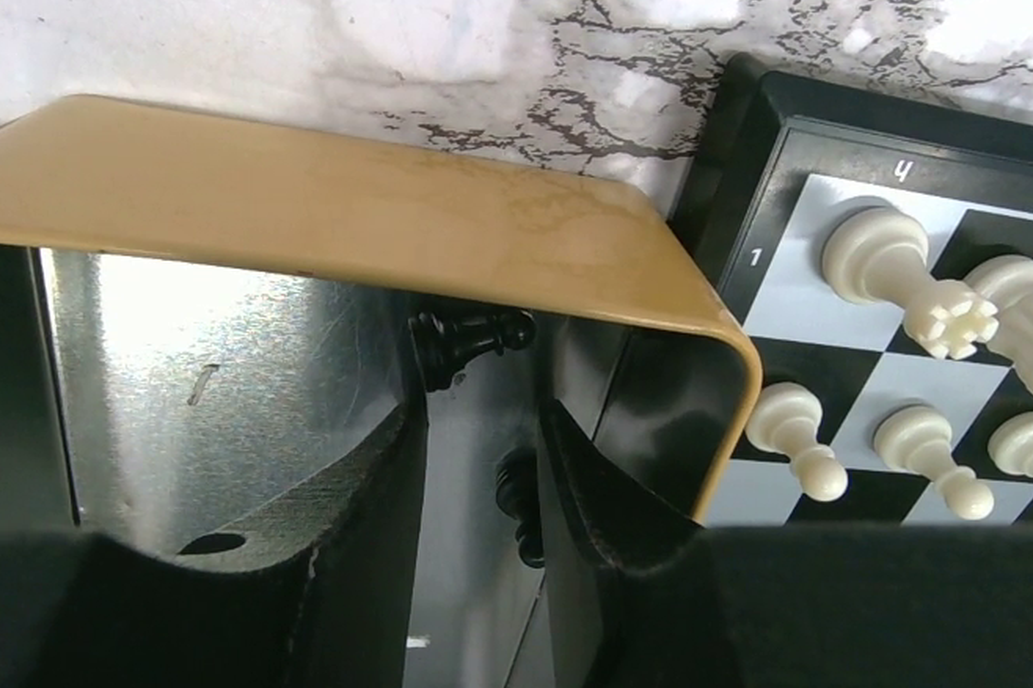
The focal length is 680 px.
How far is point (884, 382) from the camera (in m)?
0.141
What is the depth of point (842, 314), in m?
0.130
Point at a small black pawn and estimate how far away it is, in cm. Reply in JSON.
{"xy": [454, 341], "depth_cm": 13.8}
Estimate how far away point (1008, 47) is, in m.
0.123
